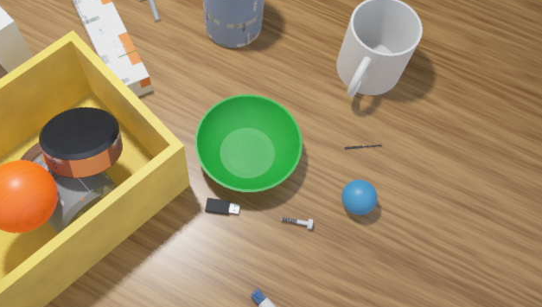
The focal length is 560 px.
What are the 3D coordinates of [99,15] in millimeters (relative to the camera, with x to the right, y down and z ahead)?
(-233, -188, 751)

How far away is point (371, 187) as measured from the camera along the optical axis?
2.235 feet

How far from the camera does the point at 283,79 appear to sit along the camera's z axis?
0.78 m

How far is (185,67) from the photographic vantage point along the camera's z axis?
77.3 centimetres

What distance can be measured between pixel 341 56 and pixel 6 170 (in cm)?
44.1

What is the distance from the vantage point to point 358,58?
71.6cm

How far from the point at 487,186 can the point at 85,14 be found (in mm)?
577

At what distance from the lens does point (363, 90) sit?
0.77 metres

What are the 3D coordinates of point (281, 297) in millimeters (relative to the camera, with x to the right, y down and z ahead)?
(12, 167, 659)

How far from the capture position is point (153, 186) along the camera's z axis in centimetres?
61.5

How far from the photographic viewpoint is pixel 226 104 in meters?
0.72

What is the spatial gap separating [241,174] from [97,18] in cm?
29.1

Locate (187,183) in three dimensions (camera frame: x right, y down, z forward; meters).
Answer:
(-0.104, 0.037, 0.693)

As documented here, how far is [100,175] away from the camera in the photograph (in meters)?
0.63

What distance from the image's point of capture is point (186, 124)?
0.74 meters
